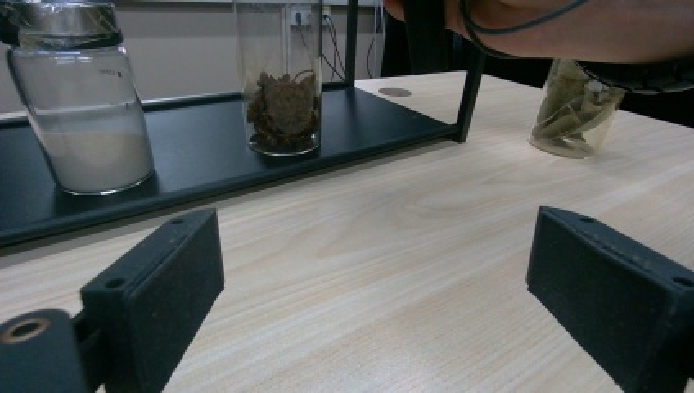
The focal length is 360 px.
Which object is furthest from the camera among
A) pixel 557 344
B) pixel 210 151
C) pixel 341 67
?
pixel 341 67

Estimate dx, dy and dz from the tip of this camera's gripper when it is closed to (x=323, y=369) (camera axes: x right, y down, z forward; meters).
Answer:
(-0.019, 0.061, 0.026)

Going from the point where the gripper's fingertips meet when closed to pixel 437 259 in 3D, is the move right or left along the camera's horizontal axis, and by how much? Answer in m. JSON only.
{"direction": "right", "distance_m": 0.042}

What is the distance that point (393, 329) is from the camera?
15.8cm

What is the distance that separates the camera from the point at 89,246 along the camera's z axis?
19.4 centimetres

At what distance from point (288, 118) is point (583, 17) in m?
0.190

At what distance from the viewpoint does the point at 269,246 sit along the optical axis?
0.667 ft

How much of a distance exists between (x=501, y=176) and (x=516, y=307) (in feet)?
0.492

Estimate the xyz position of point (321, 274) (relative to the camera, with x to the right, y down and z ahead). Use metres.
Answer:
(-0.013, 0.040, 0.186)

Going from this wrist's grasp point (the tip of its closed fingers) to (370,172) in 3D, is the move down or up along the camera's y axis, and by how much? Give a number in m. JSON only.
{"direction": "up", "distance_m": 0.027}

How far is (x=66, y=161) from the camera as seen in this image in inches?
8.28

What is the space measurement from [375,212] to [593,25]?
0.498ft

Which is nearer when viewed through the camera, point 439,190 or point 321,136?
point 439,190

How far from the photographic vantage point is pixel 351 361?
144 millimetres

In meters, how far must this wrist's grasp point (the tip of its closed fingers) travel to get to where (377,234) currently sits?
0.106

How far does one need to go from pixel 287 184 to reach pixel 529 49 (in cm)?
17.6

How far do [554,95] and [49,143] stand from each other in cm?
39.7

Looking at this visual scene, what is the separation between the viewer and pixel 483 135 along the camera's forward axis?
14.94 inches

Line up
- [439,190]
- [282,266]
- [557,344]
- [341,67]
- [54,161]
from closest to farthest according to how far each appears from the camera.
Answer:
1. [557,344]
2. [282,266]
3. [54,161]
4. [439,190]
5. [341,67]

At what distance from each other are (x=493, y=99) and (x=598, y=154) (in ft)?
0.631

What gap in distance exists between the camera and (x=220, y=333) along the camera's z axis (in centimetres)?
15.1

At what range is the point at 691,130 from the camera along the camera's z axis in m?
0.434

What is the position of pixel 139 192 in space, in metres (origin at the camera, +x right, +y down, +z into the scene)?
(-0.135, -0.003, 0.230)

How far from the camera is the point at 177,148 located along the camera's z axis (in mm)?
291

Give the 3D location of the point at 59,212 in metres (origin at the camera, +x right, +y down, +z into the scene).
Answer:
(-0.169, 0.009, 0.207)

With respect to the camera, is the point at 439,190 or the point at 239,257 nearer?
the point at 239,257

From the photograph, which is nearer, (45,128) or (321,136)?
(45,128)
